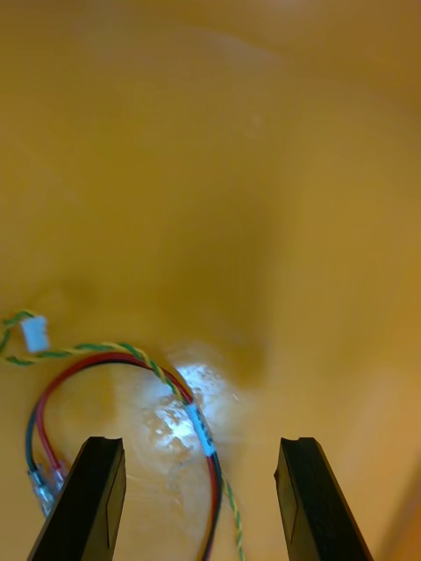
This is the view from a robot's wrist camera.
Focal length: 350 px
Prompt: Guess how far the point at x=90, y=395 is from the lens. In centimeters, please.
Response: 11 centimeters

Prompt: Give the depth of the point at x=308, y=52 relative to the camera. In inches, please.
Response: 4 inches

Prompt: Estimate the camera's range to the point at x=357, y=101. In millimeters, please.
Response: 102 millimeters

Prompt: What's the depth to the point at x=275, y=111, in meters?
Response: 0.10 meters

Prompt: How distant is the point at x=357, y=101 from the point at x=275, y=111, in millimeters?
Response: 26 millimeters

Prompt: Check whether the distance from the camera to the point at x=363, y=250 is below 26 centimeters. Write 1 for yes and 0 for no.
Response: 1

